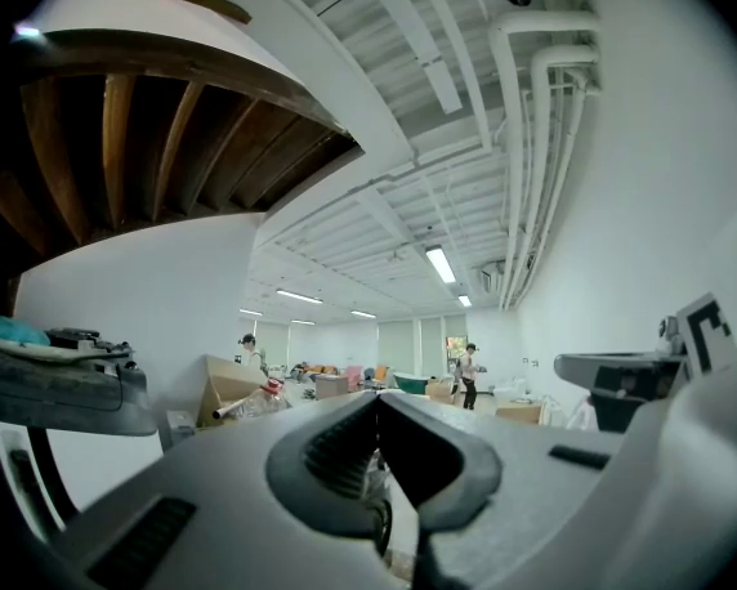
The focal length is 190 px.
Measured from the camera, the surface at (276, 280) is 3.943 meters away.
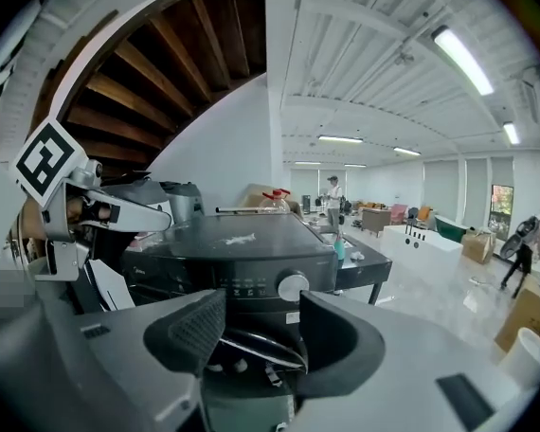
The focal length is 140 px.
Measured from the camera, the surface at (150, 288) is 0.274 meters away.
